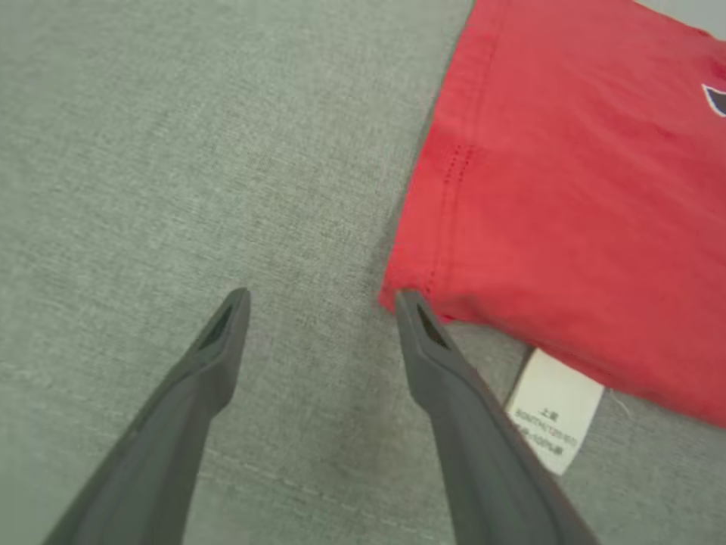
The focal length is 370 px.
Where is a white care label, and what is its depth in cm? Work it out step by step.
Position in the image: (551, 408)
Edges: (511, 392), (586, 432)
Apparent span = √((586 − 511)² + (432 − 392)²) = 85 px
Actual span ≈ 2.6 cm
Depth = focal length × actual span ÷ apparent span = 370 × 2.6 ÷ 85 = 11.3 cm
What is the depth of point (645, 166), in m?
0.140
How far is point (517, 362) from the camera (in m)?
0.116
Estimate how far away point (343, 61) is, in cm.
15.4
